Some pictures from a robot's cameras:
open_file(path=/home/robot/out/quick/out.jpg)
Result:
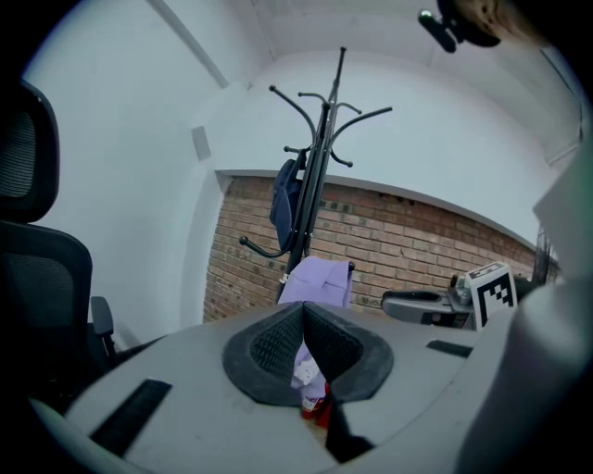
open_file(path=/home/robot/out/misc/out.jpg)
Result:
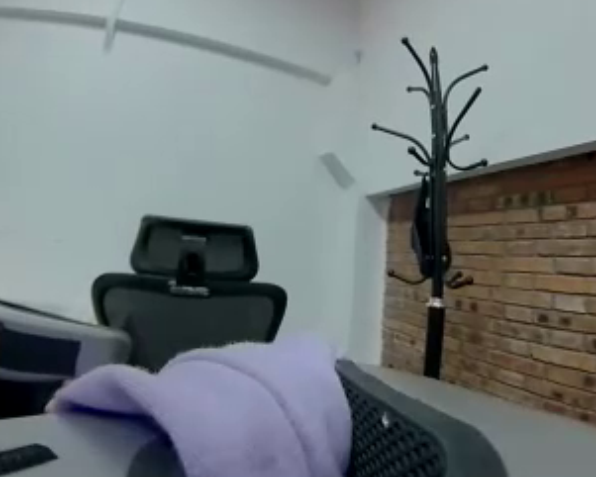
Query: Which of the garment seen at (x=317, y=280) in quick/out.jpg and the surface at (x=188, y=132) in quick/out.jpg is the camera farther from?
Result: The surface at (x=188, y=132) in quick/out.jpg
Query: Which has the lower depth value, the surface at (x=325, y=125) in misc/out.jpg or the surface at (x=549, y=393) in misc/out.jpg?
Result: The surface at (x=549, y=393) in misc/out.jpg
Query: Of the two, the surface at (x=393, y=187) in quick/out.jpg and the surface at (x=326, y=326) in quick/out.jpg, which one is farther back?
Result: The surface at (x=393, y=187) in quick/out.jpg
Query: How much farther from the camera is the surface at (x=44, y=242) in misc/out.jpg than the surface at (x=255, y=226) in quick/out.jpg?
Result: 26 cm
